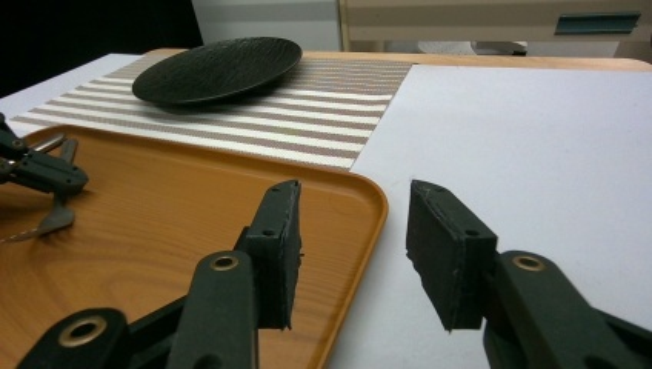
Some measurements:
The spot at pixel x=33, y=146 sits 33.3 cm from the camera.
The picture puts the spot at pixel x=162, y=279 at a depth of 18.9 cm.
Weighing the spot at pixel x=60, y=242 against the spot at pixel x=191, y=42 for camera distance, the nearer is the spot at pixel x=60, y=242.
